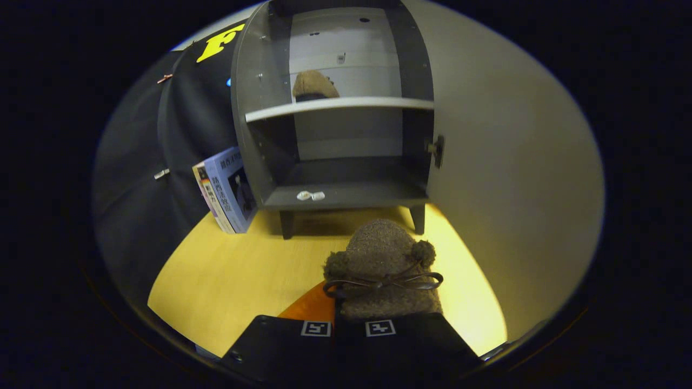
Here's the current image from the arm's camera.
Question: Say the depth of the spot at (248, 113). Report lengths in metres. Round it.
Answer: Around 0.26 m

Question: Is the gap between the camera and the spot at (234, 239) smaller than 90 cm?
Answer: Yep

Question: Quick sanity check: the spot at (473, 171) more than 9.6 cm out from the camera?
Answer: Yep

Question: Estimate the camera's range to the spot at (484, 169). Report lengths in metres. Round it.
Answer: Around 0.16 m

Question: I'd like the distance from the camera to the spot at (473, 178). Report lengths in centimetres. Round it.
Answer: Around 18 cm

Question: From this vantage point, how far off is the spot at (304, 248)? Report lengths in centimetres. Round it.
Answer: Around 40 cm

